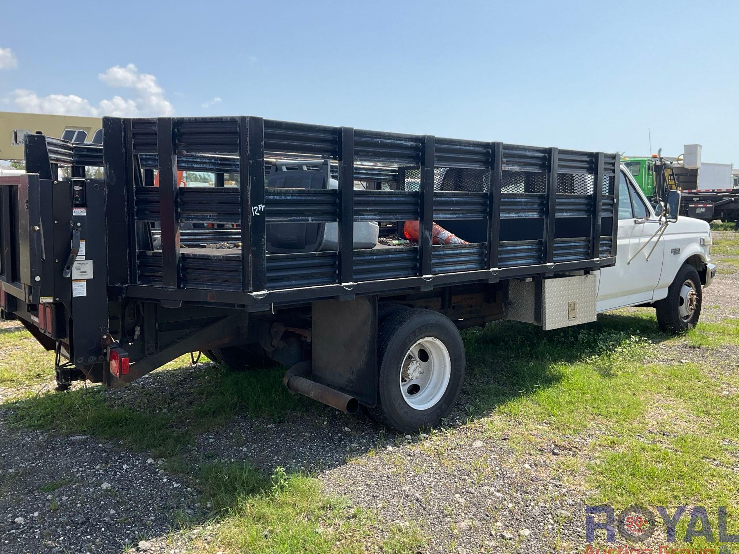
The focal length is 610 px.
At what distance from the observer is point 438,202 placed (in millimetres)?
4381

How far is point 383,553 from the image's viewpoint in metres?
3.06

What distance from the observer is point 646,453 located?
4.23 metres

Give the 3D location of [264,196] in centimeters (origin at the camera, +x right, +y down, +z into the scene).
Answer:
(-59, -45, 345)

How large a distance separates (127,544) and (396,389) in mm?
1987

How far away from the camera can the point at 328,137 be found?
12.4 ft

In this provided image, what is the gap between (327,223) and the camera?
3996 millimetres

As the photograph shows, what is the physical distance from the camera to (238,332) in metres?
4.31

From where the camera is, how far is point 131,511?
343cm

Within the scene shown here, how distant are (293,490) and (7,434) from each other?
2.42 metres

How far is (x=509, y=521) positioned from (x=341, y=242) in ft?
6.22

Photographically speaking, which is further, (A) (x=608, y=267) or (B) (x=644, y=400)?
(A) (x=608, y=267)

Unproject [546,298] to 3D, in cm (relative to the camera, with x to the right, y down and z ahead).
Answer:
(158, 19, 550)

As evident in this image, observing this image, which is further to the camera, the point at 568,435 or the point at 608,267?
the point at 608,267

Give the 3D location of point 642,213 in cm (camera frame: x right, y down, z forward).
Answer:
(316, -73, 711)

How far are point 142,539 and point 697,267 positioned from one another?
24.7 ft

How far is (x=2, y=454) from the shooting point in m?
4.16

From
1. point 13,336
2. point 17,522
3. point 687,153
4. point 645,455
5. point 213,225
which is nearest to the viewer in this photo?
point 17,522

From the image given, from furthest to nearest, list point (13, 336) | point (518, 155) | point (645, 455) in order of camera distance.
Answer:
point (13, 336)
point (518, 155)
point (645, 455)

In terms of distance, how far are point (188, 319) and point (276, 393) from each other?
4.69 feet

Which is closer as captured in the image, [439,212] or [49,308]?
[49,308]

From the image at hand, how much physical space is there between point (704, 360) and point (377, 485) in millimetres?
4492

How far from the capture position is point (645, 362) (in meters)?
6.45
